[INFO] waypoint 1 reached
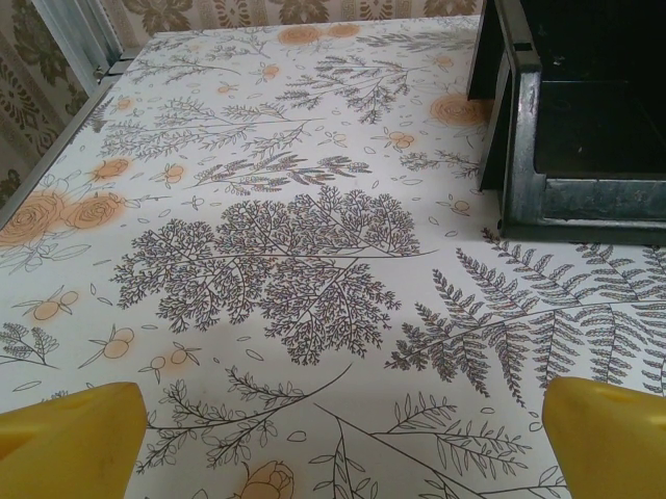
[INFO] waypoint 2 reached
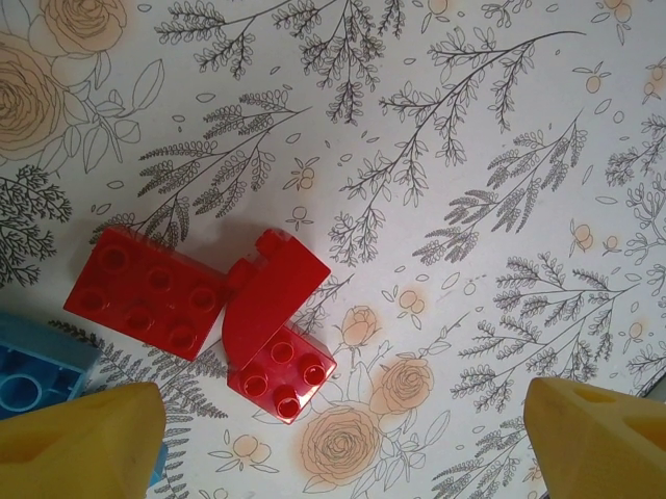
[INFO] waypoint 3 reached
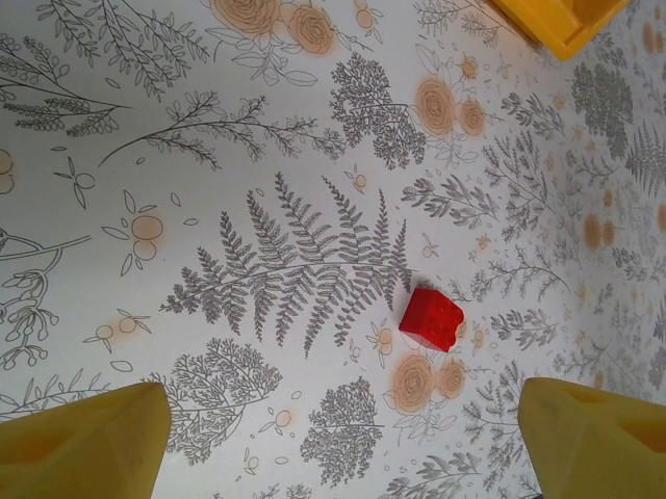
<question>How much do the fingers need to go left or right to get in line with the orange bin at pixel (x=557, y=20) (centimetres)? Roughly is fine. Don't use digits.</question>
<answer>Seventeen centimetres right.</answer>
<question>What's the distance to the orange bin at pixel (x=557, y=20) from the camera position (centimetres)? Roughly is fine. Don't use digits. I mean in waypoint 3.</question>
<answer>Thirty-one centimetres.</answer>
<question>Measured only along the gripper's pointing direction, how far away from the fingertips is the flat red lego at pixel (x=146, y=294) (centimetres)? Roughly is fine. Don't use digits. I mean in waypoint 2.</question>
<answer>Five centimetres.</answer>
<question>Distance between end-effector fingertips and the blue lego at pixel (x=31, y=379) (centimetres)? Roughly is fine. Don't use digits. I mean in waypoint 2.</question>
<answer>Eleven centimetres.</answer>
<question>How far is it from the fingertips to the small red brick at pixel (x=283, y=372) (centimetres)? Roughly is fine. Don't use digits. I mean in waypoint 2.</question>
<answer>Seven centimetres.</answer>
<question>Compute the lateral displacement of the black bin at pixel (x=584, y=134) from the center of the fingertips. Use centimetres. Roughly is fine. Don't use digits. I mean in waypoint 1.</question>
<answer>Fifteen centimetres right.</answer>
